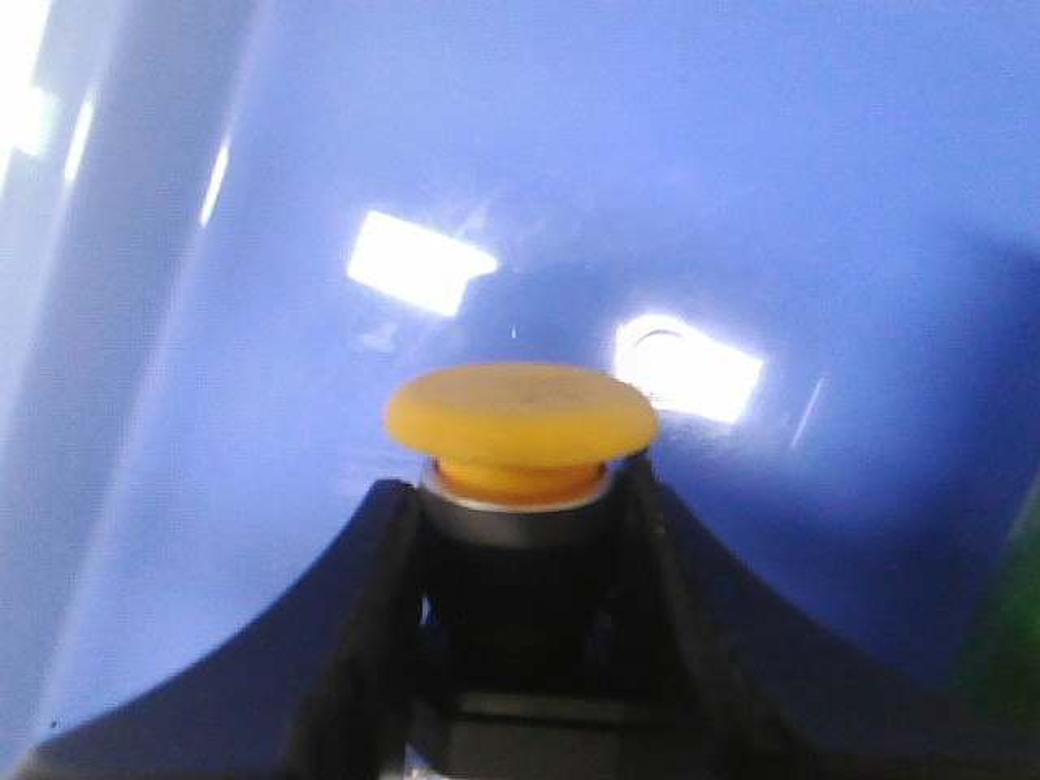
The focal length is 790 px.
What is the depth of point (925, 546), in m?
0.175
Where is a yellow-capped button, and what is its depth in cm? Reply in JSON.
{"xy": [514, 431], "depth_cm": 11.1}
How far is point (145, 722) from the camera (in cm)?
6.4
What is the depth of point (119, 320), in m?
0.177
